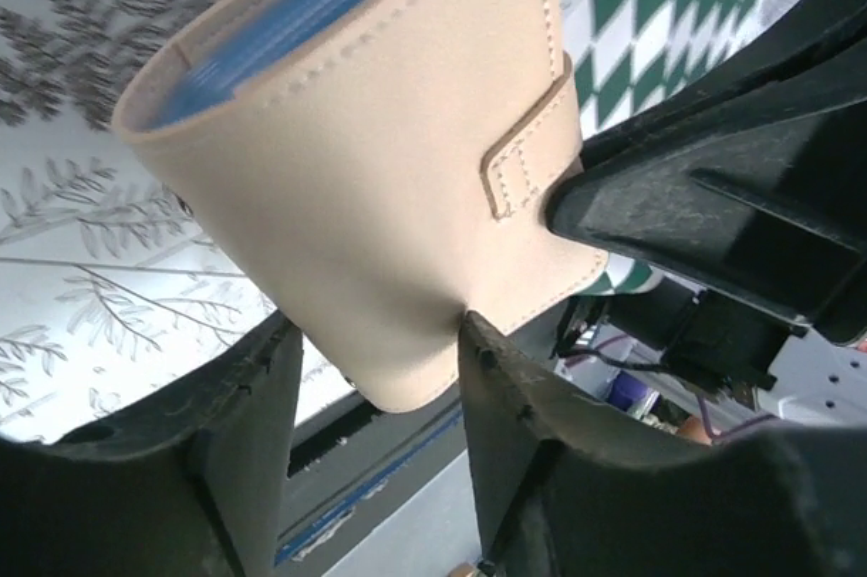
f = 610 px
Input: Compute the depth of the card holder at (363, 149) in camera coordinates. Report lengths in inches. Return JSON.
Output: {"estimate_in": 4.2}
